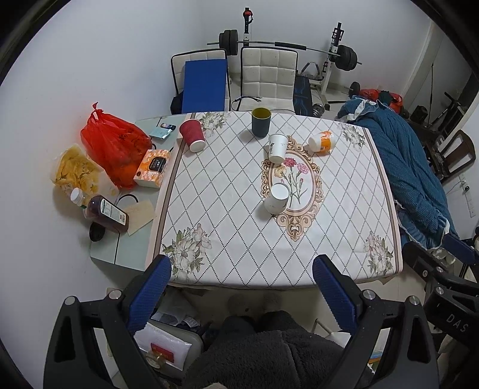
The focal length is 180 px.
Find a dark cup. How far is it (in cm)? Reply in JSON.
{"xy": [260, 121], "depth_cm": 61.0}
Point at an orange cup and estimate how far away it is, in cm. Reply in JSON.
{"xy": [321, 141], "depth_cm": 60.7}
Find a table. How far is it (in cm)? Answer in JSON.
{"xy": [210, 209], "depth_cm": 57.8}
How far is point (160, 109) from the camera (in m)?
1.029
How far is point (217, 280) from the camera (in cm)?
48.7
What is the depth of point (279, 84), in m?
1.167
